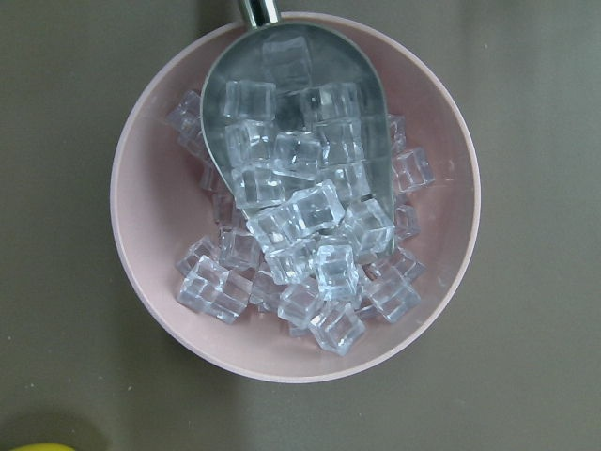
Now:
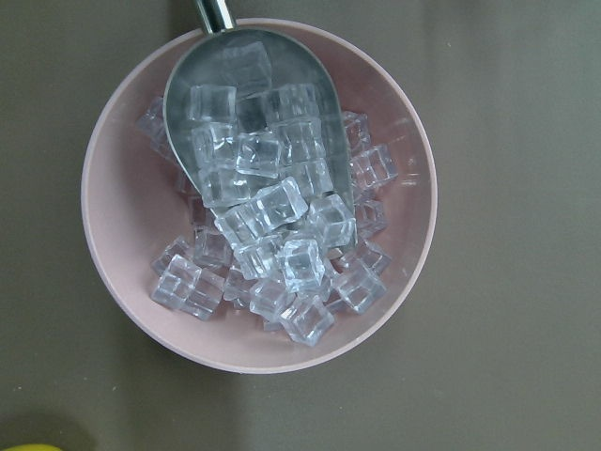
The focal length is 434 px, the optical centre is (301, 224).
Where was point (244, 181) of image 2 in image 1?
[278, 182]
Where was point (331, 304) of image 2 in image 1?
[361, 311]
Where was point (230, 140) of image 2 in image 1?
[266, 139]
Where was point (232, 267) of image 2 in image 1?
[260, 270]
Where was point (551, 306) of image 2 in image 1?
[579, 319]
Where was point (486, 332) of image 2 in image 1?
[512, 343]
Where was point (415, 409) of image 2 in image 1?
[437, 419]
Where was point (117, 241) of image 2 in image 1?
[144, 239]
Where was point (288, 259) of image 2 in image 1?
[323, 265]
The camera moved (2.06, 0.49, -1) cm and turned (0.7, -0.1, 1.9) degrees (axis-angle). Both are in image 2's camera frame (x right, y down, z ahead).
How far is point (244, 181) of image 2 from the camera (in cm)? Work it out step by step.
In image 1: (278, 182)
Lens distortion: small
Without the rotation = (278, 182) rotated by (-0.7, 0.1, -1.9) degrees = (277, 188)
Shift in x = 277 - 244 = 33 px
Pixels from centre = 277 - 301 = -24 px
Depth = (focal length * move right - pixels from centre * move ahead) / shift = (434 * 2.06 - (-24) * (-1)) / 33 = (894.04 - 24) / 33 = 870.04 / 33 = 26.4 cm
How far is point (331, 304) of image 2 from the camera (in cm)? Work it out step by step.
In image 1: (361, 311)
Lens distortion: small
Without the rotation = (361, 311) rotated by (-0.7, 0.1, -1.9) degrees = (365, 314)
Shift in x = 365 - 331 = 34 px
Pixels from centre = 365 - 301 = 64 px
Depth = (focal length * move right - pixels from centre * move ahead) / shift = (434 * 2.06 - 64 * (-1)) / 34 = (894.04 - (-64)) / 34 = 958.04 / 34 = 28.2 cm
